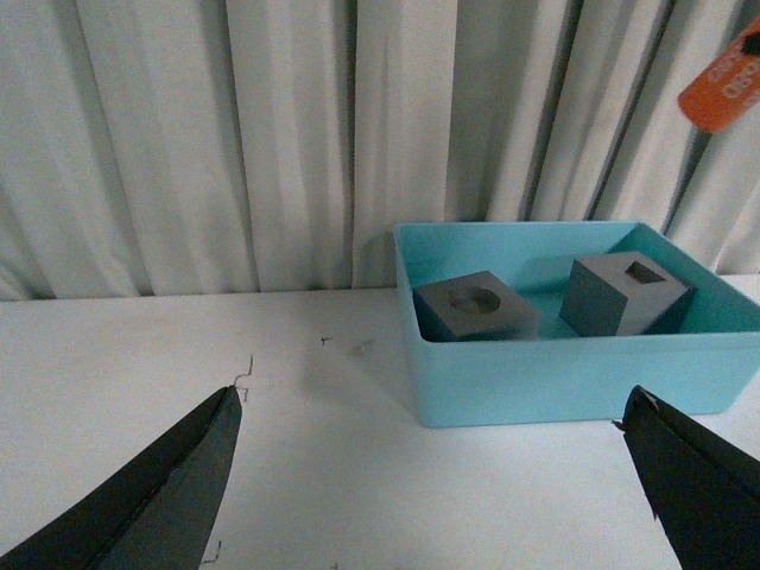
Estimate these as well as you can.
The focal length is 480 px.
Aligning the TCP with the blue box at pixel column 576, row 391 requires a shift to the right.
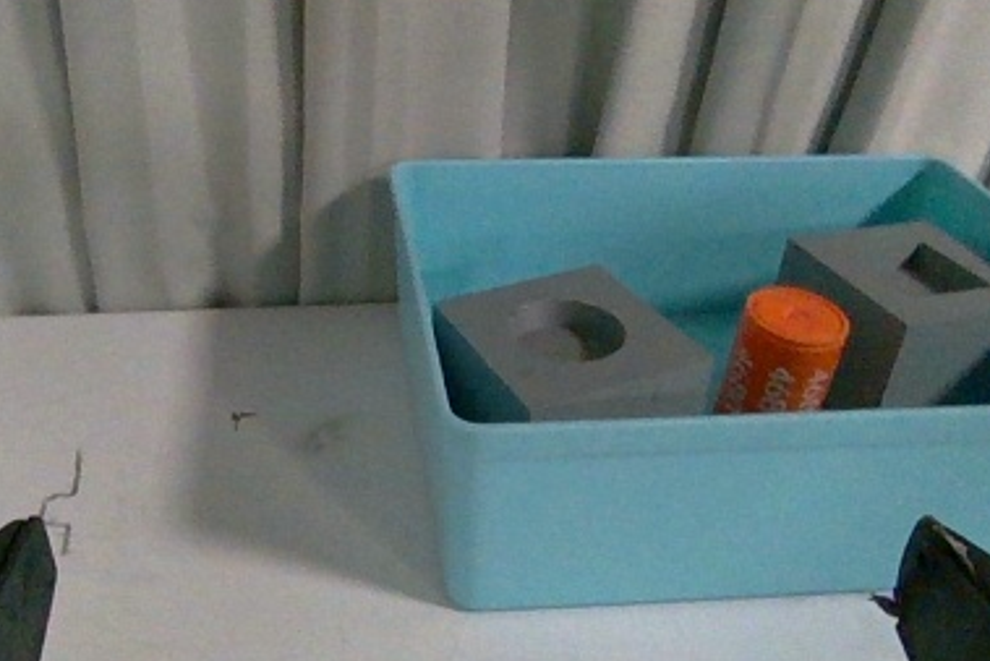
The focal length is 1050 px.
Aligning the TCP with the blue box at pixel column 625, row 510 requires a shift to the right.
